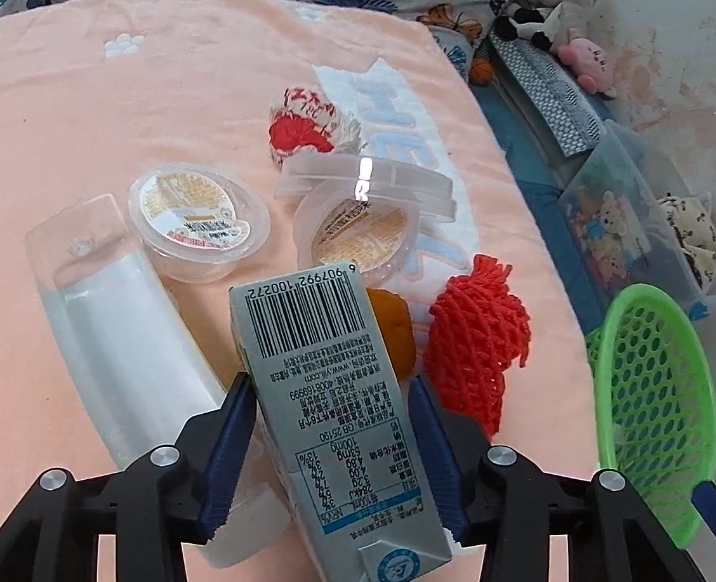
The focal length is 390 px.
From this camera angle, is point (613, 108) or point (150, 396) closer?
point (150, 396)

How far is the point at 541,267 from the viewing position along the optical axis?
27.6cm

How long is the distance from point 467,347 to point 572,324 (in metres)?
0.135

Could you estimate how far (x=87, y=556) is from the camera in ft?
0.172

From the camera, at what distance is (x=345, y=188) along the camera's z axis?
0.171 meters

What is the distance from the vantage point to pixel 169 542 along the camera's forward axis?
5.3 centimetres

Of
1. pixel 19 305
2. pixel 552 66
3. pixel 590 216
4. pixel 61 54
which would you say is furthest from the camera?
pixel 552 66

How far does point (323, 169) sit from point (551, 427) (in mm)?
204

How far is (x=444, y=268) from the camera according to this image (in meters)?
0.248

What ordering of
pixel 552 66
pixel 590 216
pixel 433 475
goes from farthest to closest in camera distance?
1. pixel 552 66
2. pixel 590 216
3. pixel 433 475

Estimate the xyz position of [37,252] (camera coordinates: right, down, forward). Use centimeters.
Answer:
(-17.3, -2.1, 15.9)

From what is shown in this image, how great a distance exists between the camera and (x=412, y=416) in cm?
11.5

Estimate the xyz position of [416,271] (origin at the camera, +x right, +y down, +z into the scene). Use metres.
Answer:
(0.036, -0.012, 0.240)

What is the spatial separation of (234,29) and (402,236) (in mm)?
289

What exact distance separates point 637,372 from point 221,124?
52.3cm

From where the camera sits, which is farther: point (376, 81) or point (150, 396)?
point (376, 81)

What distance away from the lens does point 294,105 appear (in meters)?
0.204

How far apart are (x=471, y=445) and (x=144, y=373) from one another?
0.147 m

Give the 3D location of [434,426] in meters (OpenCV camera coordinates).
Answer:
(0.020, 0.035, 0.098)

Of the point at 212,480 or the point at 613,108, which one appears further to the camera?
the point at 613,108

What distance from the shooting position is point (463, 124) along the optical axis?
33.5cm

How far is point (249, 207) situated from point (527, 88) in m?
1.070

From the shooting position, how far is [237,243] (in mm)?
172
